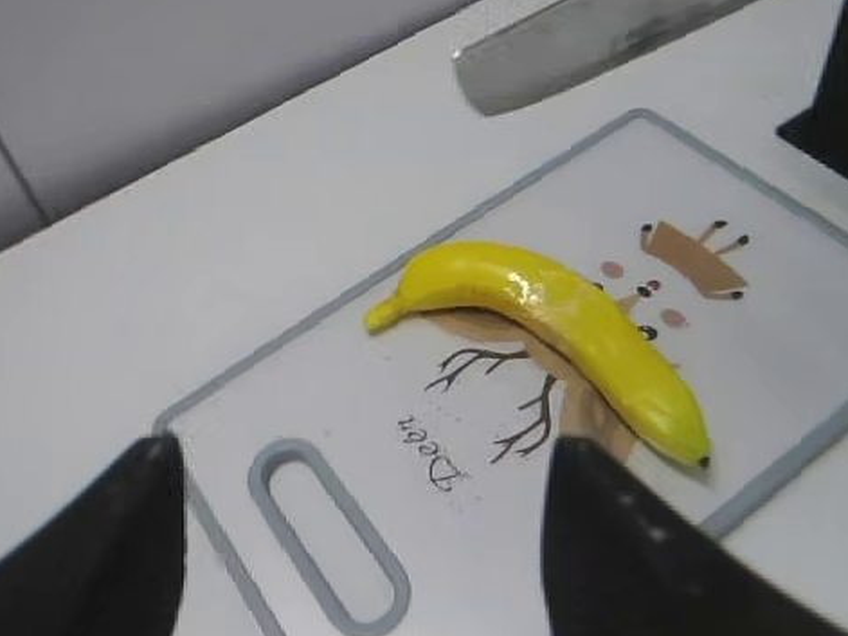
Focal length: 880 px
Q1. In which direction and by how much should the end effector translate sideways to align with the plastic banana at column 517, row 283? Answer in a sentence.
A1. Laterally, the plastic banana at column 517, row 283 lies away from the gripper tips by 8.7 cm right.

Q2. How far left or right of the fingertips is the grey-rimmed board at column 794, row 361? Answer in a sentence.
A2. With respect to the gripper tips, the lateral displacement of the grey-rimmed board at column 794, row 361 is 22.2 cm right.

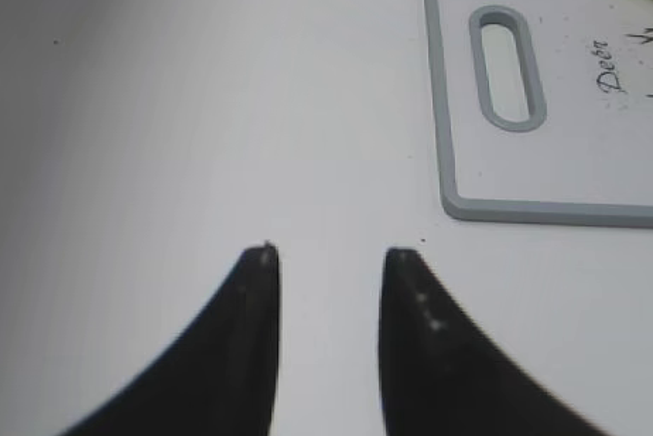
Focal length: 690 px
Q3. In which direction and by how much should the end effector translate sideways to align with the cutting board at column 611, row 112? Answer in a sentence.
A3. Laterally, the cutting board at column 611, row 112 lies away from the gripper tips by 17.7 cm right.

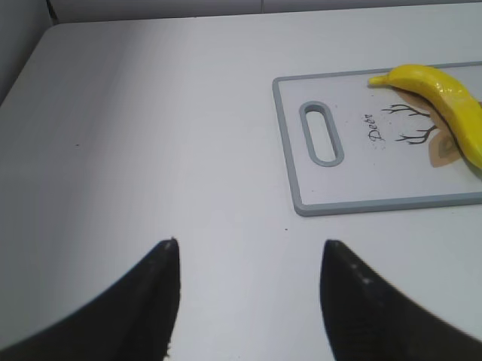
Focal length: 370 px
Q4. In which direction and by how much should the end effector translate sideways to align with the cutting board at column 394, row 158? Answer in a sentence.
A4. Laterally, the cutting board at column 394, row 158 lies away from the gripper tips by 17.0 cm right.

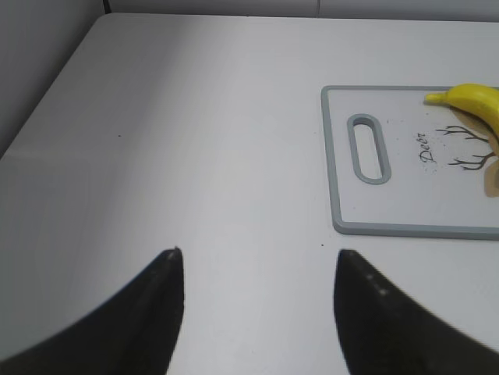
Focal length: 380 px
Q5. In which direction and by how much should the end effector translate sideways to align with the cutting board at column 413, row 166? Answer in a sentence.
A5. Laterally, the cutting board at column 413, row 166 lies away from the gripper tips by 17.8 cm right.

